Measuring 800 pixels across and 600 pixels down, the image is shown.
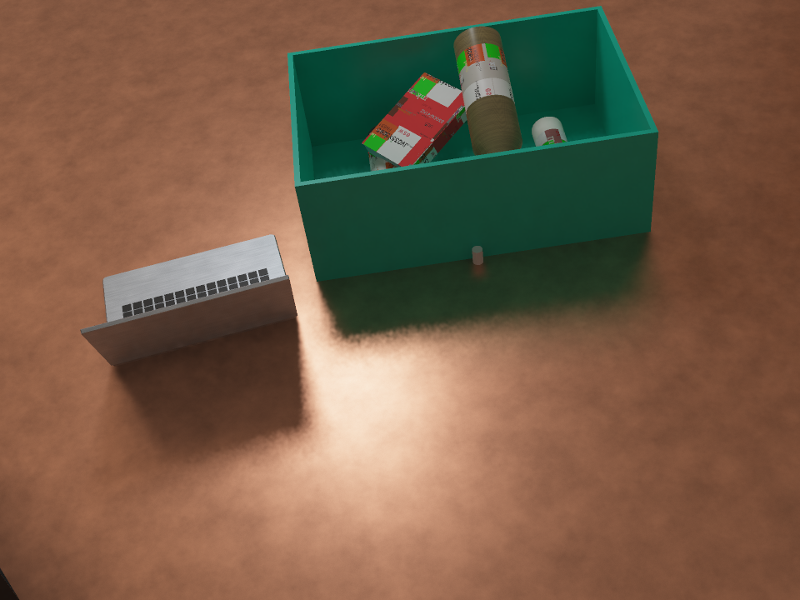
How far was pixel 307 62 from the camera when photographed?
204.9 cm

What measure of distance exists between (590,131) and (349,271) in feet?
1.922

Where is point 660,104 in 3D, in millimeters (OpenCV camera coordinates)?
(523, -393, 2168)

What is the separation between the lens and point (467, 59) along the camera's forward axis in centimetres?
192.9

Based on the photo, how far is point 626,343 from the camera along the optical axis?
174.1cm

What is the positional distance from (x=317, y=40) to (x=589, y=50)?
0.682 m

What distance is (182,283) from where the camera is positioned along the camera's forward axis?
1934mm

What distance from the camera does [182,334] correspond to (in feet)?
5.806

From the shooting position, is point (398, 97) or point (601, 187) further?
point (398, 97)

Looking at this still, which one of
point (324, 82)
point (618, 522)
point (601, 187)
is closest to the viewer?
point (618, 522)

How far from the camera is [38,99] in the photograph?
2424 millimetres

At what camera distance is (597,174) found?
181.0cm

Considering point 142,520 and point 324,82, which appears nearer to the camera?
point 142,520

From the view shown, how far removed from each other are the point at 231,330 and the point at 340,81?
1.864 ft

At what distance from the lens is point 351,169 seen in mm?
2124

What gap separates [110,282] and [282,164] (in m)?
0.429

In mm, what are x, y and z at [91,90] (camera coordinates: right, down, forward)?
(-694, -471, 2427)

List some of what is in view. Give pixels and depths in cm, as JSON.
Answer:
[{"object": "laptop", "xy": [195, 313], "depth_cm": 169.0}, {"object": "bottle", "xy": [487, 92], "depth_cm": 188.3}]
